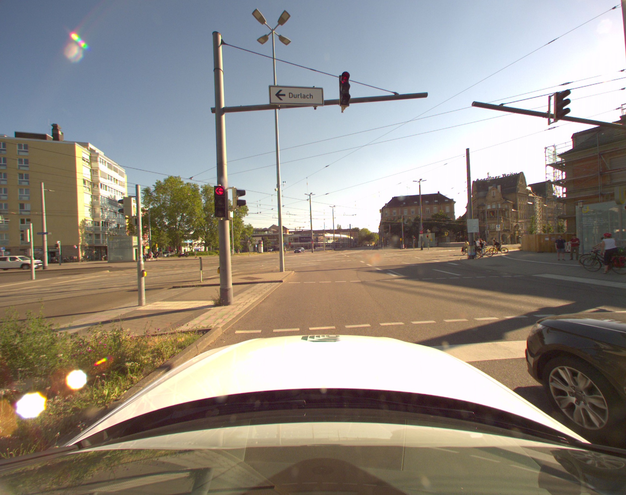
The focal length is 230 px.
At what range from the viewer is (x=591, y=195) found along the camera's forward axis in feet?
80.8

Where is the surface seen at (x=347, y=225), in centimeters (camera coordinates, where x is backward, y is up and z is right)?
(-4910, 420, 640)

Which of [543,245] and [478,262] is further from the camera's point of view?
[543,245]

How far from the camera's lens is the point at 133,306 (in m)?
6.72

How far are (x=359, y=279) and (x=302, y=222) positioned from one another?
26058 mm

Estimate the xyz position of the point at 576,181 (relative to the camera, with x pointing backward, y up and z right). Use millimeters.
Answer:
(-25989, 7077, 28780)

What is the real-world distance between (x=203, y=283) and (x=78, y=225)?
179 ft

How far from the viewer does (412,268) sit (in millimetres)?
15919

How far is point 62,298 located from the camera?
27.0 feet

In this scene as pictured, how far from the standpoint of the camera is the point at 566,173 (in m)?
26.6

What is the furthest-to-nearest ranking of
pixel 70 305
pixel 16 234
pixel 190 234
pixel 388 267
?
pixel 190 234
pixel 16 234
pixel 388 267
pixel 70 305

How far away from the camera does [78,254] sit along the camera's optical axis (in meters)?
45.2

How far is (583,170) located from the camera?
25.4m

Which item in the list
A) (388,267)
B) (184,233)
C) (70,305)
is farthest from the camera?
(184,233)

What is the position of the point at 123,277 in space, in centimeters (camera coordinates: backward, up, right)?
(-1458, -195, -1205)

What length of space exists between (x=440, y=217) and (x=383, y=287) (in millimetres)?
76282

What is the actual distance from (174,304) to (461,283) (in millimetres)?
10281

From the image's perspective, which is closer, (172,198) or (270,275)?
(270,275)

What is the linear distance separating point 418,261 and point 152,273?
21132mm

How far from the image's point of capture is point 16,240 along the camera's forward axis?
42.5 meters

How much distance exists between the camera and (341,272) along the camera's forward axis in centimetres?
1421

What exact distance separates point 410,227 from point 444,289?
3016 inches

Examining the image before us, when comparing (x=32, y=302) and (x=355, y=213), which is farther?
(x=355, y=213)
